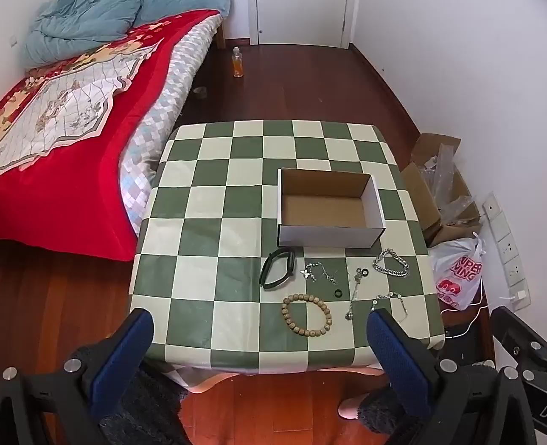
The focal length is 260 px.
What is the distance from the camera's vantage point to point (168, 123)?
2.264 ft

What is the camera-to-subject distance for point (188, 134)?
62.5 cm

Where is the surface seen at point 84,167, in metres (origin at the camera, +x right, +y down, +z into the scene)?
(-0.455, -0.139, 0.499)

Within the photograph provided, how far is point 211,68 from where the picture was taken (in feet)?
5.720

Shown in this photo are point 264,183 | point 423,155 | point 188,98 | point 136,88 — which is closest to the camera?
point 264,183

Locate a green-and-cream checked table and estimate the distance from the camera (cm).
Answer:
[214, 201], 51.0 cm

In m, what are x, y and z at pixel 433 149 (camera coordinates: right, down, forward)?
(0.681, -0.315, 0.928)

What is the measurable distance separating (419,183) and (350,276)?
69.0 centimetres

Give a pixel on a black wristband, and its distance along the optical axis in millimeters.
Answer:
[274, 269], 439 millimeters

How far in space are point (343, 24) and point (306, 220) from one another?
236.5cm

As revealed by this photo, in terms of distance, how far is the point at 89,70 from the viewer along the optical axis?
2.981 ft

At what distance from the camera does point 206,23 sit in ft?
3.961

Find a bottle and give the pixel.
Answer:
[238,63]

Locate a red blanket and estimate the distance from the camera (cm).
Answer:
(76, 183), 49.9 cm

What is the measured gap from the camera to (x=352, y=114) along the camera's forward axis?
1429 mm

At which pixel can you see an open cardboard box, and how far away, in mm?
[329,209], 505 mm

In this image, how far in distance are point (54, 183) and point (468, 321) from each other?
147.1 cm

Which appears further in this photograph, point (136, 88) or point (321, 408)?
point (136, 88)

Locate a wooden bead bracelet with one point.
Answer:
(306,314)

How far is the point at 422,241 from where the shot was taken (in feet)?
1.558

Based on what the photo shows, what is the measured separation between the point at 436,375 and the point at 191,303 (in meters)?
0.397

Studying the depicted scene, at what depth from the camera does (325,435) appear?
0.600 meters
